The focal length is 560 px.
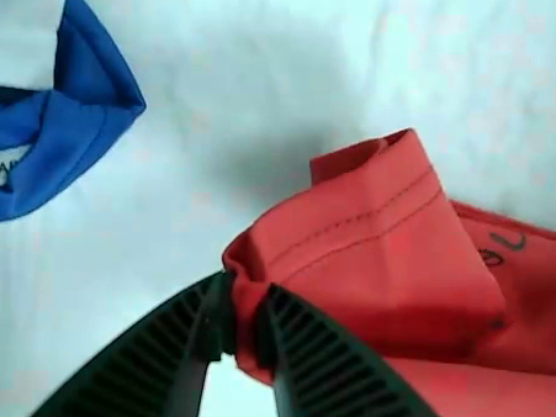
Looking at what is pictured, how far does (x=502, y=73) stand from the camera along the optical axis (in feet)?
0.571

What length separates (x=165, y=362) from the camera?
100 mm

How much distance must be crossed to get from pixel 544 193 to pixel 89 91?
0.153m

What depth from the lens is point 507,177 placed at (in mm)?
190

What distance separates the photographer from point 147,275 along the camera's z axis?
20.6 cm

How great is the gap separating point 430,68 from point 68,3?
107mm

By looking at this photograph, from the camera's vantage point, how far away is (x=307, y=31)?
16.7 cm

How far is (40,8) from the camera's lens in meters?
0.149

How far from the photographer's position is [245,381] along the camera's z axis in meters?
0.231

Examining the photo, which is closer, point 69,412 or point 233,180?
point 69,412

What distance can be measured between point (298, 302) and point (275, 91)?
0.079m

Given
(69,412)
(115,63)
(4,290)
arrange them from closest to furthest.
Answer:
(69,412) < (115,63) < (4,290)

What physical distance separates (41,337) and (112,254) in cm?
5.0

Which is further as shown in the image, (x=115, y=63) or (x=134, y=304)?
(x=134, y=304)

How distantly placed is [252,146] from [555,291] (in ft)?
0.392

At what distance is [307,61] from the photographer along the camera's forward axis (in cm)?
17.1

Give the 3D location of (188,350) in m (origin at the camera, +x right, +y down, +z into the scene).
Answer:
(-0.017, 0.026, 0.103)

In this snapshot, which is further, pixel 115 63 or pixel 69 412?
pixel 115 63

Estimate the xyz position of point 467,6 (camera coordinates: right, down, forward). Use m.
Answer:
(0.055, -0.059, 0.165)

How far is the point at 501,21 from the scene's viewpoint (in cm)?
16.7

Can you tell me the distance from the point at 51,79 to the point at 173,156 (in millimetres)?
44

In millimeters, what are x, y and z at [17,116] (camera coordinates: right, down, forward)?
(-73, -26, 157)

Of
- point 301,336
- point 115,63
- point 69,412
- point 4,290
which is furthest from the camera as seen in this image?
point 4,290
